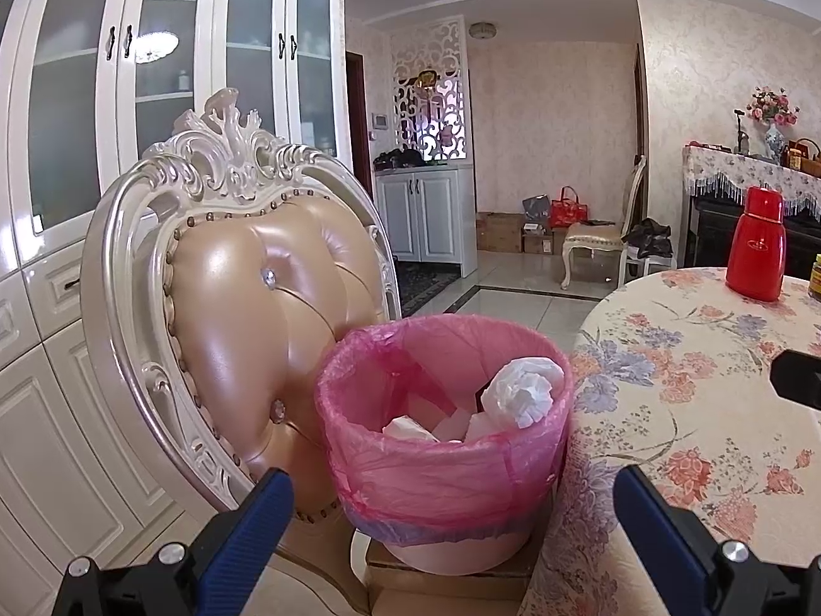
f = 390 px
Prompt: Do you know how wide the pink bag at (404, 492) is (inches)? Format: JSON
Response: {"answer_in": 7.7}

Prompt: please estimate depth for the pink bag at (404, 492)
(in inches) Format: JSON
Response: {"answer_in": 11.2}

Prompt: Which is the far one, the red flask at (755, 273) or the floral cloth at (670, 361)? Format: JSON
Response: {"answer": "red flask"}

